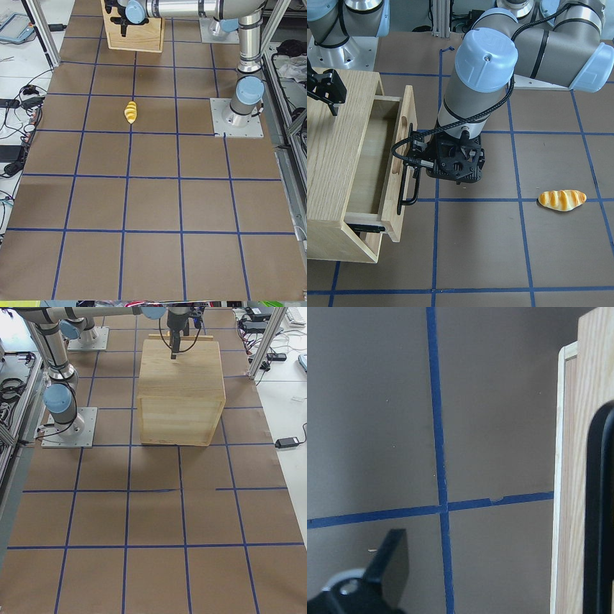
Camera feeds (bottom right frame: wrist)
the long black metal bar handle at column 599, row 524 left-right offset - 4 cm to the right
